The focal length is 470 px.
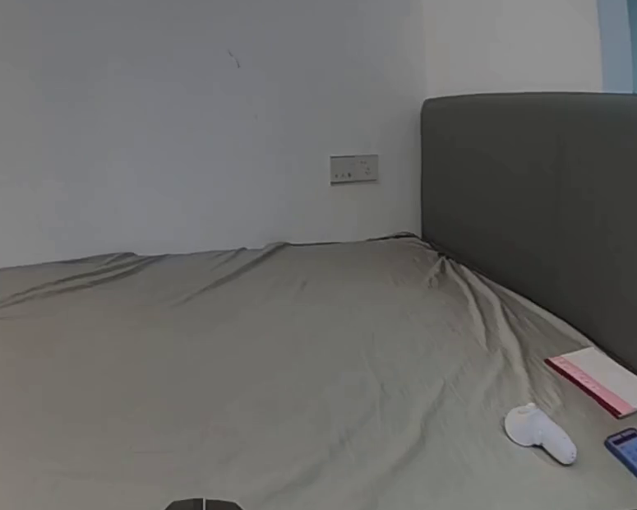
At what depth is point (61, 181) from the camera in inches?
55.30

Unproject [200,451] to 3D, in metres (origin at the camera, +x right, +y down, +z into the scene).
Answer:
(-0.155, 0.271, 0.591)

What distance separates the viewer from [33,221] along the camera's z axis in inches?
55.47

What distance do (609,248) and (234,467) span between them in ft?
2.66

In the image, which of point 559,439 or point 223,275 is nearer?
point 559,439

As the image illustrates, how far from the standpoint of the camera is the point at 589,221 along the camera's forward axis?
2.958 feet

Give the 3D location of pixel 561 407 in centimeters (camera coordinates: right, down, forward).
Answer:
(41.9, 23.5, 70.3)

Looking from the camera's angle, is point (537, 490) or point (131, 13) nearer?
point (537, 490)

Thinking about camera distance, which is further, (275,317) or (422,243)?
(422,243)

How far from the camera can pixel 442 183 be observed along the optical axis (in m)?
1.53

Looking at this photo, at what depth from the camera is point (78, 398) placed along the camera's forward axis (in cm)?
69.1

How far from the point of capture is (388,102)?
1627mm

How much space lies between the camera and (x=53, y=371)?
771mm

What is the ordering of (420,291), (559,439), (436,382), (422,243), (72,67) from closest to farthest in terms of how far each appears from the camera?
(559,439), (436,382), (420,291), (72,67), (422,243)

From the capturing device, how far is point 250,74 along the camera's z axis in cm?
148.5

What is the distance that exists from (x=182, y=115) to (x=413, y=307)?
95.2 centimetres

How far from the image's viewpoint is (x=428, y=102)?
155.5 centimetres

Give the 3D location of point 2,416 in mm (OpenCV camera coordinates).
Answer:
(-514, 265, 613)

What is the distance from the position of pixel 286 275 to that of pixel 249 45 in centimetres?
77.8

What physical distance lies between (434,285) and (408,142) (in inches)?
25.27

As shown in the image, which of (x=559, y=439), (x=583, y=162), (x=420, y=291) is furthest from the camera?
(x=420, y=291)

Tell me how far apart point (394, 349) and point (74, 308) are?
2.613 feet

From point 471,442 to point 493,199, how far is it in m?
0.79
